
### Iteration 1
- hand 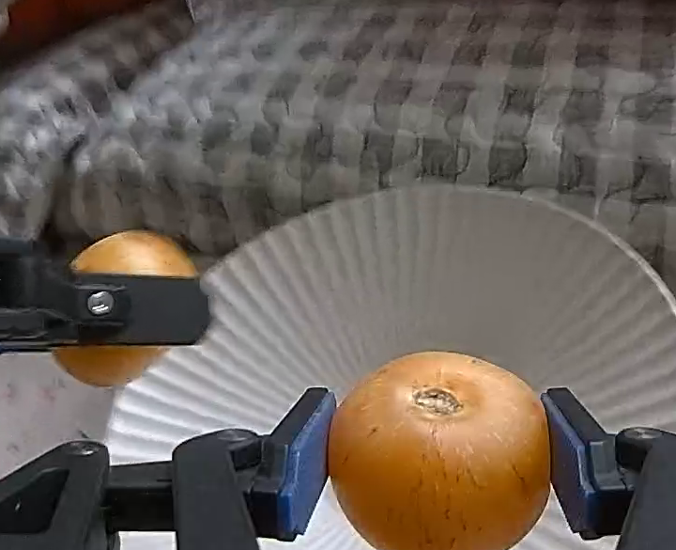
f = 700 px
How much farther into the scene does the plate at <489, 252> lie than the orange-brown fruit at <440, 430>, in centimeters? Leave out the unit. 15.5

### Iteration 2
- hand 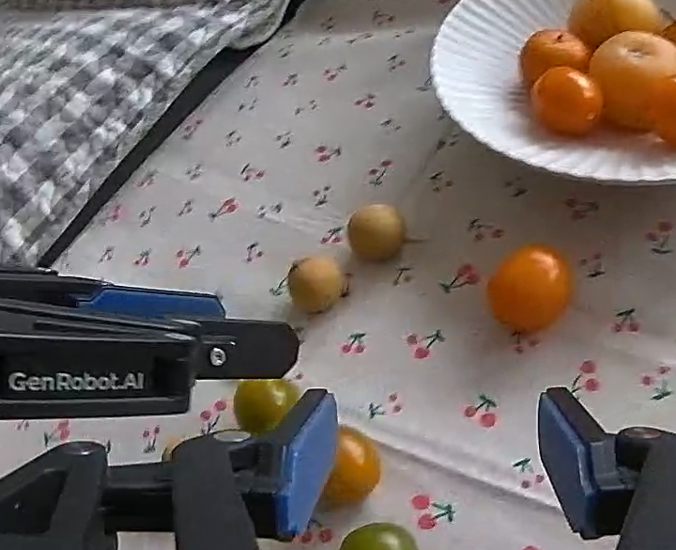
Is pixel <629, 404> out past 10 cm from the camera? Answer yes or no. yes

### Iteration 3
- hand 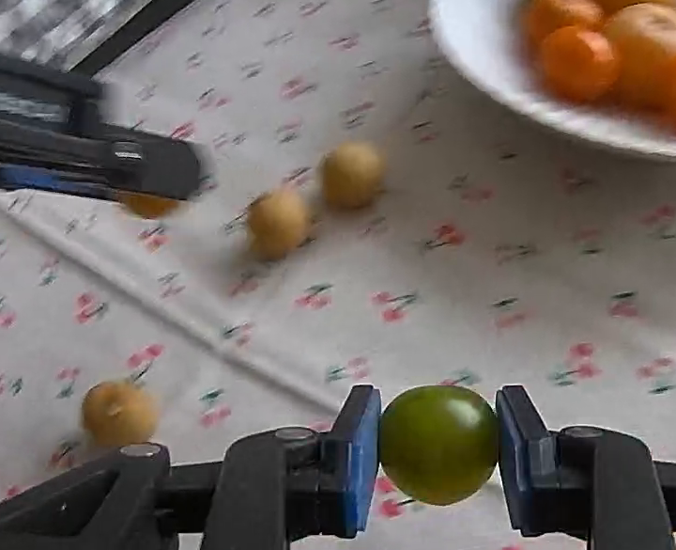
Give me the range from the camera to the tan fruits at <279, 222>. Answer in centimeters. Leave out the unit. 27.4
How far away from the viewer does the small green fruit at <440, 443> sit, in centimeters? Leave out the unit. 13.0
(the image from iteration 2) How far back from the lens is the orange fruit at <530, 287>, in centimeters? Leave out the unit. 26.8
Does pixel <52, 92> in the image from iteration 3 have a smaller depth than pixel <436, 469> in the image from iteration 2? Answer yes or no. yes
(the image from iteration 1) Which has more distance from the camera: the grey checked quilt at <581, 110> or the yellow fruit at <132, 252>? grey checked quilt
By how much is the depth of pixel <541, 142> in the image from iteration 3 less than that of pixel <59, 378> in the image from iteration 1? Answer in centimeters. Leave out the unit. 4.8
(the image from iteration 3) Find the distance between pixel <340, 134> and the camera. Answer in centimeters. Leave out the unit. 32.7
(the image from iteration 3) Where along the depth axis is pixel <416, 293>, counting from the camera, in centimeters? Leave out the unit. 26.5
